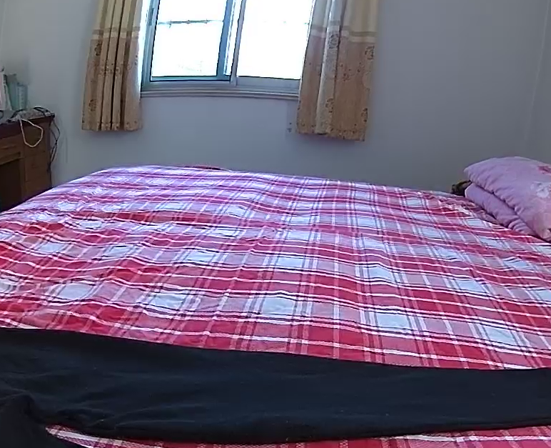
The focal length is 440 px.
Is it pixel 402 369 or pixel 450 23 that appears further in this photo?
pixel 450 23

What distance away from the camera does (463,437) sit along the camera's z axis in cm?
34.1

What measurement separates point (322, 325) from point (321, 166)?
1.833 metres

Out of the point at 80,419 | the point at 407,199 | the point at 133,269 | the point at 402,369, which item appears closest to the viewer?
the point at 80,419

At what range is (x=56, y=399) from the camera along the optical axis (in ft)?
1.171

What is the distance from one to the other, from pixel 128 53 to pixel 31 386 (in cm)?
223.8

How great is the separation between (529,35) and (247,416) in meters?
2.456

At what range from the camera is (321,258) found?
30.33 inches

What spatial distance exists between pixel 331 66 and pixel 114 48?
117.5 cm

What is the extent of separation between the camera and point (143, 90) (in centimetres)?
235.5

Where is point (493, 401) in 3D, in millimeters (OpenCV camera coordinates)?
(226, 179, 389)

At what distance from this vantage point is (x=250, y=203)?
1.110m

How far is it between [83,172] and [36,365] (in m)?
2.295

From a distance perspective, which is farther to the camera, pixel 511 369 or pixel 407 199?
pixel 407 199

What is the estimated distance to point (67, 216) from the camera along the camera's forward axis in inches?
37.87

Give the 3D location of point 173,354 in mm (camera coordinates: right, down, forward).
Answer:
(-112, 134, 449)

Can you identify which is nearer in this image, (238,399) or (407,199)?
(238,399)

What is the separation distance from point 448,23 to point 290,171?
1.169 m

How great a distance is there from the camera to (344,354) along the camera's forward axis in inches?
19.08

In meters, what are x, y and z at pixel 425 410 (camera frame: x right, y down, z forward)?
(0.142, 0.176, 0.376)

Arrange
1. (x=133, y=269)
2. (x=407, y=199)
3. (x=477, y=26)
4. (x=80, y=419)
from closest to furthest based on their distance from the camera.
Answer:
(x=80, y=419), (x=133, y=269), (x=407, y=199), (x=477, y=26)

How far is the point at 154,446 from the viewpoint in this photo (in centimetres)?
32.3

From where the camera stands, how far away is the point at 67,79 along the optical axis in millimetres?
2338
